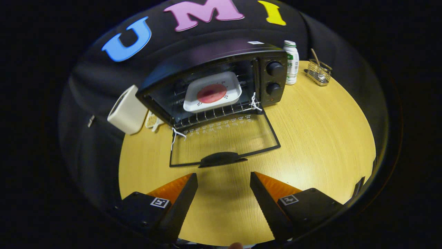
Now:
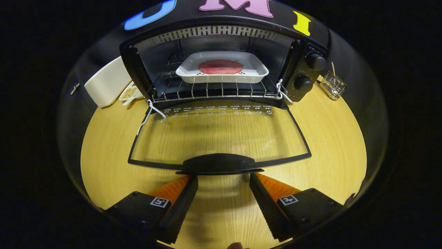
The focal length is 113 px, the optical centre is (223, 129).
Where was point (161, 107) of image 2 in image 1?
[181, 130]
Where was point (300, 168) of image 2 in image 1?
[283, 155]
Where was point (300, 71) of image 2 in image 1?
[266, 81]
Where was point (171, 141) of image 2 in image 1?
[193, 149]
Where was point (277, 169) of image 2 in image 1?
[263, 158]
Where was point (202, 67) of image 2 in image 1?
[199, 97]
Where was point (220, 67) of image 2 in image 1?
[210, 94]
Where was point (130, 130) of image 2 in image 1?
[162, 148]
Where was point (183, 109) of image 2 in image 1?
[195, 129]
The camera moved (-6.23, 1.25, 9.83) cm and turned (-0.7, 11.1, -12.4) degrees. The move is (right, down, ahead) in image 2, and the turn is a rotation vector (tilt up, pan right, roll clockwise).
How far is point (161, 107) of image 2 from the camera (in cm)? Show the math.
Same point in image 1: (181, 130)
Lens distortion: too large to triangulate
Estimated depth ≈ 18.7 cm
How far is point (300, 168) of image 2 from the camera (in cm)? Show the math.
Same point in image 1: (283, 155)
Lens distortion: too large to triangulate
Estimated depth ≈ 16.0 cm
